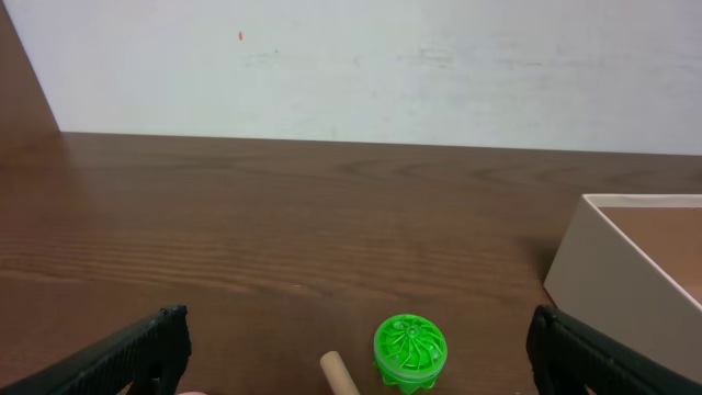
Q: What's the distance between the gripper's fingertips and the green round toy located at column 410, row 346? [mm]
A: 167 mm
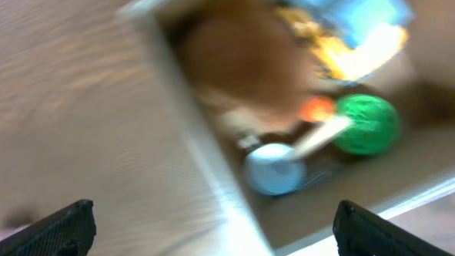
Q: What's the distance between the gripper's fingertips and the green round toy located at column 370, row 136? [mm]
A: 198 mm
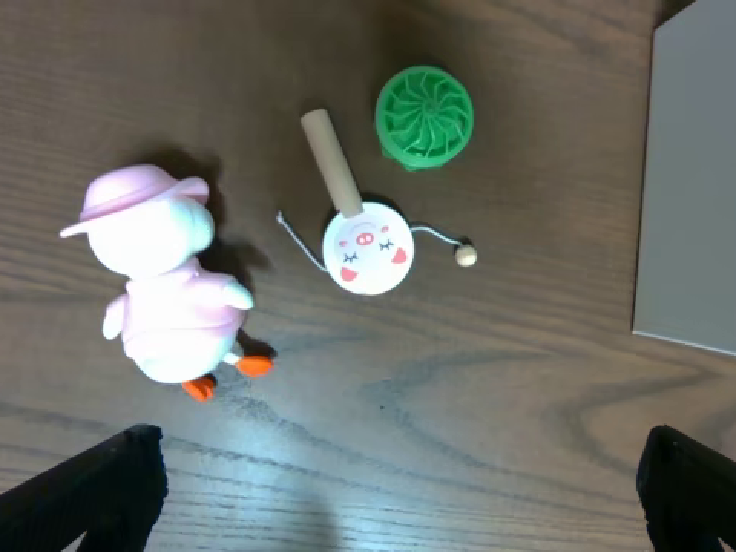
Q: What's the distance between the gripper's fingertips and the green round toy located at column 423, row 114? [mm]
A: 196 mm
